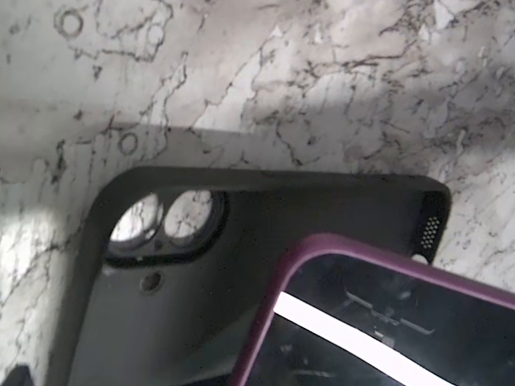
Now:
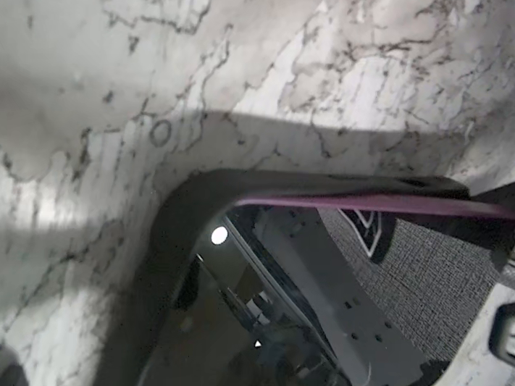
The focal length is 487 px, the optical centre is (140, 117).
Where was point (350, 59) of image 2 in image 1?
[312, 76]
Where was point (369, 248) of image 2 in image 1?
moved
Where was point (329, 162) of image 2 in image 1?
[302, 169]
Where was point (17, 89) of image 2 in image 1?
[0, 111]
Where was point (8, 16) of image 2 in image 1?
out of view
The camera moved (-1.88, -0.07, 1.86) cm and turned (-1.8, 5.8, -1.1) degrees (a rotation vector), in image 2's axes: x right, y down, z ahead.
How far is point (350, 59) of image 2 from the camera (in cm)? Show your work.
Same point in image 1: (312, 76)
Lens distortion: small
Without the rotation = (312, 76) rotated by (1.8, -5.8, 1.1) degrees = (260, 65)
Shift in x = 260 - 350 = -90 px
Pixels from centre = 260 - 140 = 120 px
Depth = (focal length · move right - pixels from centre · move ahead) / shift = (487 · (-1.88) - 120 · 1.86) / (-90) = (-915.56 - 223.2) / (-90) = -1138.76 / (-90) = 12.7 cm
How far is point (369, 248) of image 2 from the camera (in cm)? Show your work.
Same point in image 1: it moved, so can't triangulate
Estimated depth ≈ 13.1 cm
